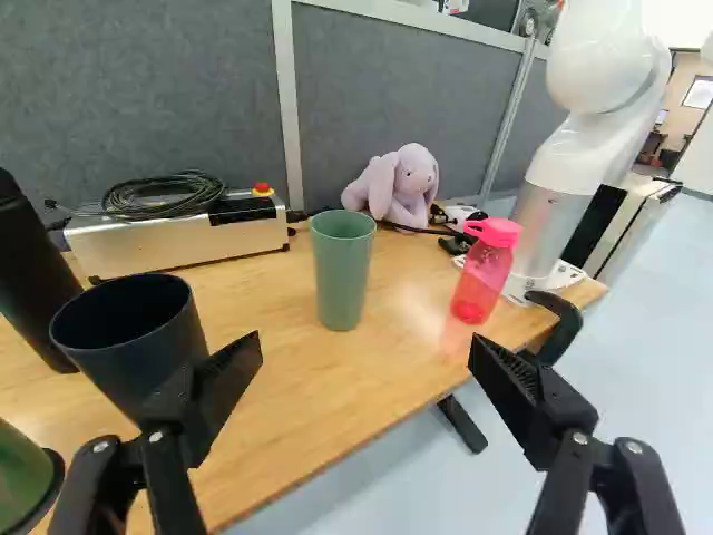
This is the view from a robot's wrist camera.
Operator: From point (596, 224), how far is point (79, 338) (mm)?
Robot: 1337
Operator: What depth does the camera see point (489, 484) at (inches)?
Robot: 31.8
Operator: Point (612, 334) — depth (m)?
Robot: 1.440
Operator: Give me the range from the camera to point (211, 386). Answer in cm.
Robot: 12.5
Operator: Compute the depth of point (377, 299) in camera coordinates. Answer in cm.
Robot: 47.8
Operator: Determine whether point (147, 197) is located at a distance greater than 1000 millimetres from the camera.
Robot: no
